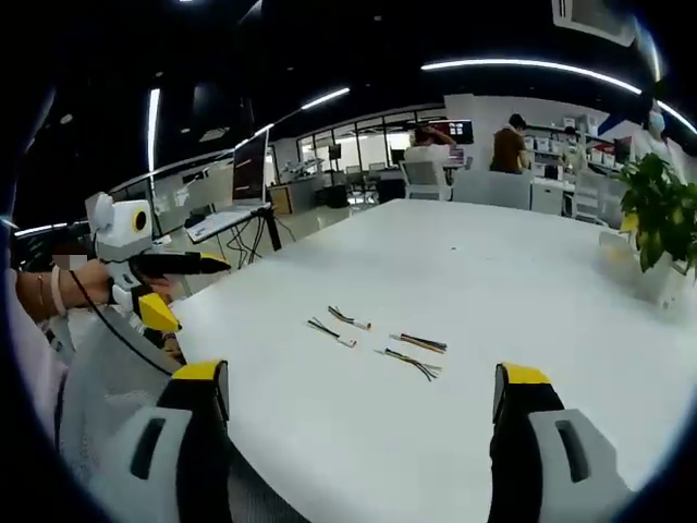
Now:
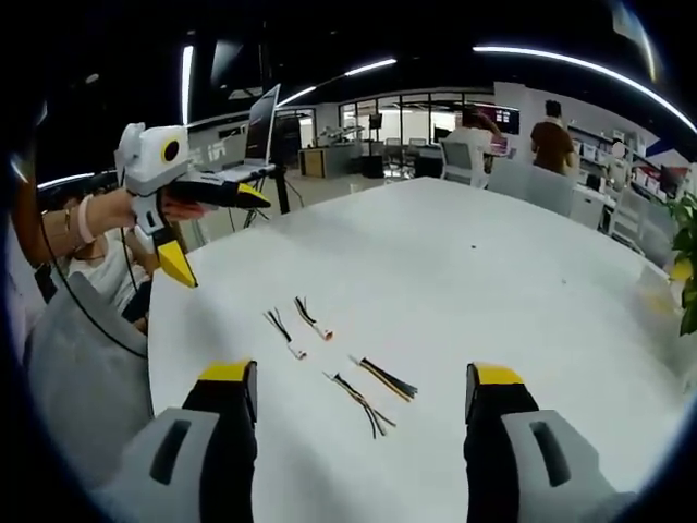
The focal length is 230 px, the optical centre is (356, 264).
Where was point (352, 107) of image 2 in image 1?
[309, 140]
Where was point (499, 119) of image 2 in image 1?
[453, 132]
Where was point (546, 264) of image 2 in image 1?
[514, 249]
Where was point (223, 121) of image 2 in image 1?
[187, 166]
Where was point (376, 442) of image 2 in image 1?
[431, 383]
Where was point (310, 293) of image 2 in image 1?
[339, 301]
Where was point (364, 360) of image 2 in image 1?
[402, 334]
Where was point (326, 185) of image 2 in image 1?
[297, 220]
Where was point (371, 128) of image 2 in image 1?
[331, 158]
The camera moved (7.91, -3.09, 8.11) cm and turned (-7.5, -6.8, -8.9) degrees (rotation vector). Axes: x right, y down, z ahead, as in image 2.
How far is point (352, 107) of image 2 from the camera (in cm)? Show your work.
Same point in image 1: (309, 140)
Lens distortion: too large to triangulate
Depth by eye ≈ 539.0 cm
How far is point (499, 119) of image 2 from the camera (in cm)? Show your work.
Same point in image 1: (453, 132)
Lens distortion: too large to triangulate
Depth by eye ≈ 229.6 cm
